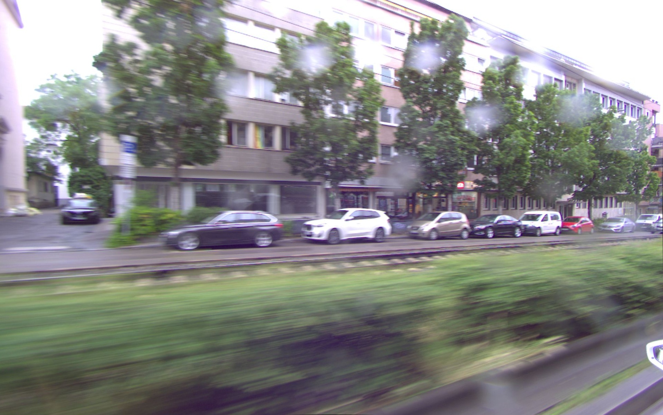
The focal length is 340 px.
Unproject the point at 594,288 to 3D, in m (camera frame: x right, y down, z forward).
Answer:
(2.85, 0.83, 3.73)

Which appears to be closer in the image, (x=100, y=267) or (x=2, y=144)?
(x=100, y=267)

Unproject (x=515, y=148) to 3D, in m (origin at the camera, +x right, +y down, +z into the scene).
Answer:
(12.55, -4.10, 23.49)

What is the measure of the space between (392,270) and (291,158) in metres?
11.4

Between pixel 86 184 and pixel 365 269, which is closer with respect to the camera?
pixel 365 269

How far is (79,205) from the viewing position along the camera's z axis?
19449 millimetres

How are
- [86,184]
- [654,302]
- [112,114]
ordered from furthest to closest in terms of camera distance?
[86,184] → [112,114] → [654,302]

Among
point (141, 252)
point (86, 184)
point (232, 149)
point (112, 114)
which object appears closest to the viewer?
point (141, 252)

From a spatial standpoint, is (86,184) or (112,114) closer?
(112,114)

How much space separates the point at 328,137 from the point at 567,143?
22.9m

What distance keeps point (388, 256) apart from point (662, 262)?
6880mm

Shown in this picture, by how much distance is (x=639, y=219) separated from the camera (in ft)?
120

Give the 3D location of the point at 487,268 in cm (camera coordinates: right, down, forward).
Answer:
(153, 57, 340)

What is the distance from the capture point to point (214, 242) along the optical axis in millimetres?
12698

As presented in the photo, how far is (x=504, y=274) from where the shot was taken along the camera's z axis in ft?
10.5

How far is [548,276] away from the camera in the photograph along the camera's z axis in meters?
3.23

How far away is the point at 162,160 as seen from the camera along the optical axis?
14.4m

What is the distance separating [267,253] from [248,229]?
2399 mm

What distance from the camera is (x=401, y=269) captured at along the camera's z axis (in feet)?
28.5

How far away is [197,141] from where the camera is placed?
13.9 meters

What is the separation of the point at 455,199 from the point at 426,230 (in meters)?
16.9

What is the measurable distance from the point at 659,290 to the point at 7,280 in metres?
11.3

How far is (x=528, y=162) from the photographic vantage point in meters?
29.6
